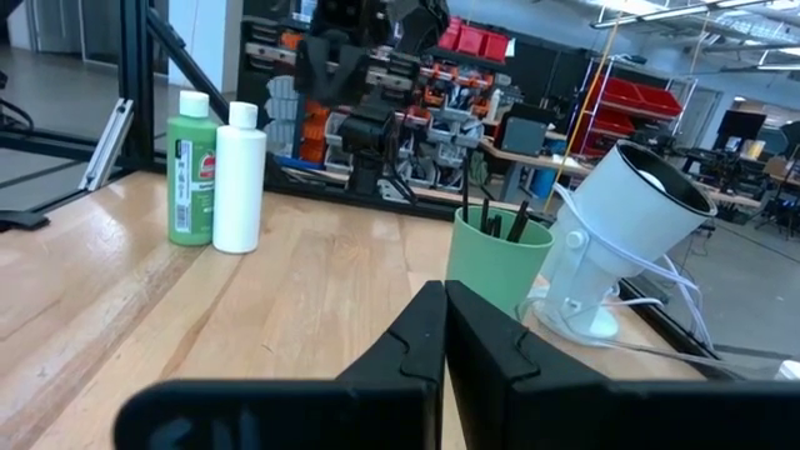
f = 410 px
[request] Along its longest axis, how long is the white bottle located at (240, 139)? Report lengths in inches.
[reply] ~6.4 inches
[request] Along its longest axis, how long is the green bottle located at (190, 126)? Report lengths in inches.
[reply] ~6.3 inches
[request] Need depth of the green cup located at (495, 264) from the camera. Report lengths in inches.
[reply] ~12.7 inches
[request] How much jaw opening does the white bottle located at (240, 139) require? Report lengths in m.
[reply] ~0.047 meters
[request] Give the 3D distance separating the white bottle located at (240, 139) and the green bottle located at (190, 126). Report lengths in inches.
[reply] ~1.8 inches
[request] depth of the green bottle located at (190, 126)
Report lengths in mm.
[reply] ~393 millimeters
